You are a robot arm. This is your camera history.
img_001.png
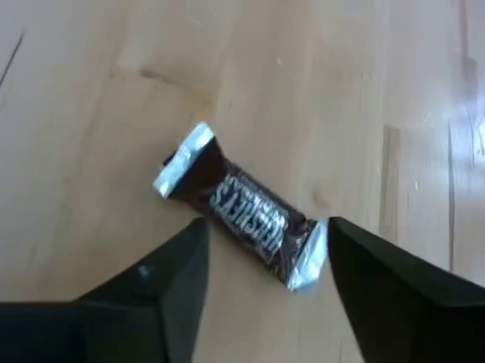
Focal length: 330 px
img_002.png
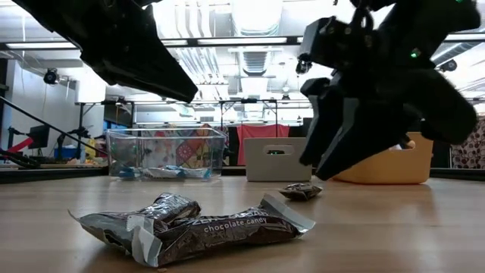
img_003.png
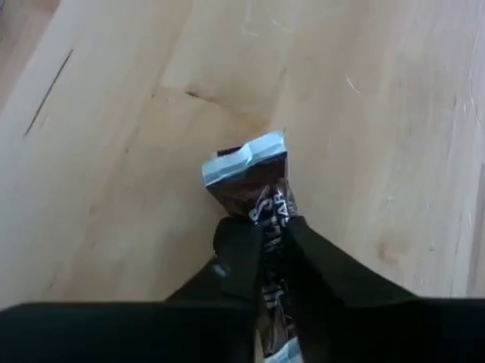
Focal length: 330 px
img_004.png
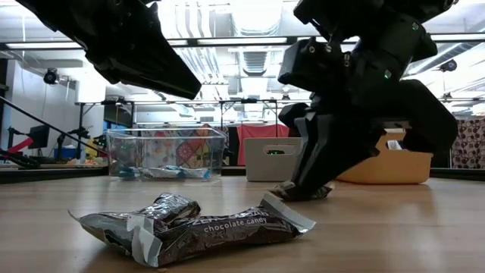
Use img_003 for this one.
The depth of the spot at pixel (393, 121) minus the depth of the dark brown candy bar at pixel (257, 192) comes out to 2 cm.
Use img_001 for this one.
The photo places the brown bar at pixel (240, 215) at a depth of 13 cm.
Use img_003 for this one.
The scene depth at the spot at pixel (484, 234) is 11 cm.
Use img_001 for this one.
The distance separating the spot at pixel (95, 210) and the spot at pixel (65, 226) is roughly 1 cm.
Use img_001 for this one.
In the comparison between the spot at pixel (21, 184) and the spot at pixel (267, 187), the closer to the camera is the spot at pixel (21, 184).
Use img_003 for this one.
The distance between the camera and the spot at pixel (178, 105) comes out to 10 cm.
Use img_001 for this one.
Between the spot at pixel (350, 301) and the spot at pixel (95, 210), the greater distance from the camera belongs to the spot at pixel (95, 210).
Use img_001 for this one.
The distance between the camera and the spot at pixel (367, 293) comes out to 8 cm.
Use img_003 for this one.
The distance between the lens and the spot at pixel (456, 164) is 11 cm.
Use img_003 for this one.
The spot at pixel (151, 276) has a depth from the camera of 9 cm.
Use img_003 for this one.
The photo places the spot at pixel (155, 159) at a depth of 10 cm.
